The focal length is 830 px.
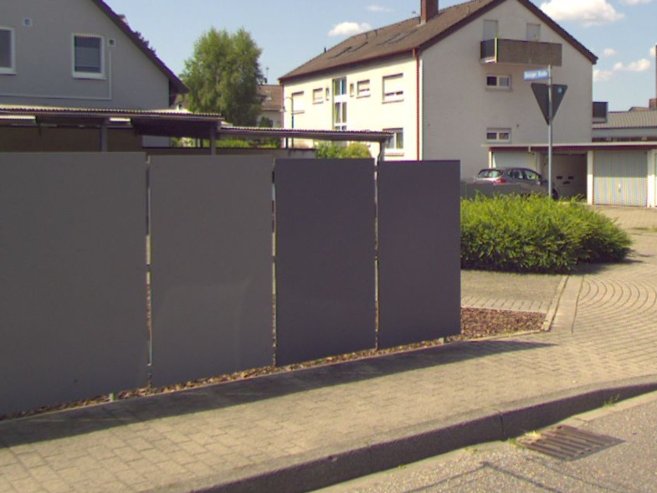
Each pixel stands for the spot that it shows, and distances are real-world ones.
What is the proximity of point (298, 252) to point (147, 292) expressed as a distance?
1.13 metres

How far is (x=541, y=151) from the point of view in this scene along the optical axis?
35276 millimetres

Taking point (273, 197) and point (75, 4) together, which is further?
point (75, 4)

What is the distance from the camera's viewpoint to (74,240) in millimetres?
4998

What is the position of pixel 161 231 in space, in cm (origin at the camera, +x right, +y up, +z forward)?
(-103, 10, 534)

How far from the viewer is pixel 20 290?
4871mm

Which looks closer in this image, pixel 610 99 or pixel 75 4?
pixel 75 4

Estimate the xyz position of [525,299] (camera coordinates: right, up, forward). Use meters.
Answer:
(2.19, -0.56, 9.13)

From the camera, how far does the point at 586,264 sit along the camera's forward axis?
12312 mm

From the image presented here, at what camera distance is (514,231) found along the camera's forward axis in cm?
1206

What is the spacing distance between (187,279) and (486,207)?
7.93 m

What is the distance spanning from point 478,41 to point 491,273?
32.4m

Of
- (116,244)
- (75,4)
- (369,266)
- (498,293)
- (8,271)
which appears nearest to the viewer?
(8,271)

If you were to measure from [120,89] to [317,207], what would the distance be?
78.9ft

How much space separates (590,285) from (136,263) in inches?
266

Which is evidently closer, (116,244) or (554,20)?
(116,244)

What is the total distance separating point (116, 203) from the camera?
5151mm

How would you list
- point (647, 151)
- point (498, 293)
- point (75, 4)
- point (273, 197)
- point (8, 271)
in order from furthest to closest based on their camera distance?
point (647, 151) > point (75, 4) > point (498, 293) > point (273, 197) > point (8, 271)

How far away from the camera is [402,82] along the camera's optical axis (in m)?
42.8

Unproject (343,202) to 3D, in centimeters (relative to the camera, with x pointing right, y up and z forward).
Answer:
(12, 31, 611)

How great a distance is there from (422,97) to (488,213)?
96.4ft

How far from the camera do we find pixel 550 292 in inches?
382

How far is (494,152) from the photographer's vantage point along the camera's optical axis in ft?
123
